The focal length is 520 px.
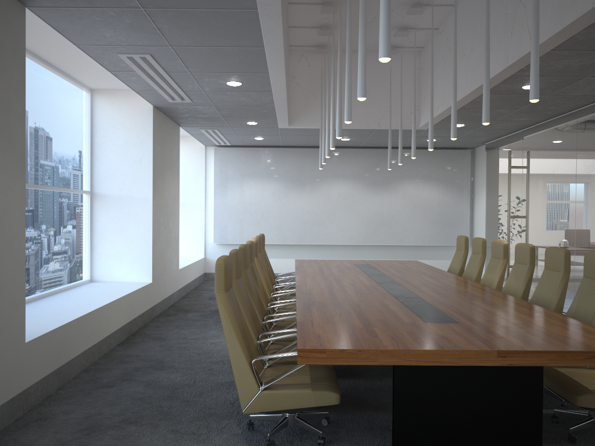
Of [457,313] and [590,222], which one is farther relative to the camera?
[590,222]

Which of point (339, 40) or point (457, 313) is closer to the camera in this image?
point (457, 313)

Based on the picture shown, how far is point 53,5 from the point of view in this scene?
4.39 meters

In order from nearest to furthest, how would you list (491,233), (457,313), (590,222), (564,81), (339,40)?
(457,313), (339,40), (564,81), (590,222), (491,233)

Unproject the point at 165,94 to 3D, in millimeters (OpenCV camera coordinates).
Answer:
(-1935, -1893, 7578)

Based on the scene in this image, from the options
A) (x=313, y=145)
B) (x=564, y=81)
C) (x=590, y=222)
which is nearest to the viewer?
(x=564, y=81)

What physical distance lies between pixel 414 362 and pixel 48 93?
6.19 m

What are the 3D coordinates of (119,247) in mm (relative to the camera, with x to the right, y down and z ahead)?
(-2916, 396, 8464)

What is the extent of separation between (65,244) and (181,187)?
19.5 ft

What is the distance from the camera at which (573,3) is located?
15.1 ft

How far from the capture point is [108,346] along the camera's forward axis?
6.48m

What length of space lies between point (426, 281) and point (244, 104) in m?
4.02

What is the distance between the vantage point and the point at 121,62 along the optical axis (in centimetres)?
603

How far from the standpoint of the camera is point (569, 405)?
477 centimetres

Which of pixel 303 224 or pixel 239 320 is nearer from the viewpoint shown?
pixel 239 320

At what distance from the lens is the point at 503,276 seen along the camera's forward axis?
706cm

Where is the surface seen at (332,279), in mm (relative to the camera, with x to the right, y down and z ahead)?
(455, 738, 6785)

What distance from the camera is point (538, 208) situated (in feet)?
32.1

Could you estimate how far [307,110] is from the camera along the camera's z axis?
33.6 ft

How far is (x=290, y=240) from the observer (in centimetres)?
1327

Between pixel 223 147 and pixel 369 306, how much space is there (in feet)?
30.3

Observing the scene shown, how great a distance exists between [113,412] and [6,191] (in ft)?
6.79

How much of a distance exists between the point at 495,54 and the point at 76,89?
6.05 meters
